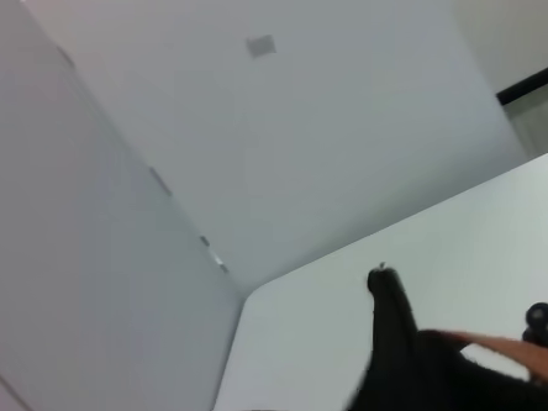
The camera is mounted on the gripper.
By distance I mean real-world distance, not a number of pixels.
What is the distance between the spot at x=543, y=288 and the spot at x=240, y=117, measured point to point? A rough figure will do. 411 millimetres
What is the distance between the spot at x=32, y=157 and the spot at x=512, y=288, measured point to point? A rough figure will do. 469 millimetres
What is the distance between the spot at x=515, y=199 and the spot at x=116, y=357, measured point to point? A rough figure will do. 439 millimetres
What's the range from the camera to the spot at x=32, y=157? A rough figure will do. 738 millimetres
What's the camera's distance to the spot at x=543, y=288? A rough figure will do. 651 millimetres
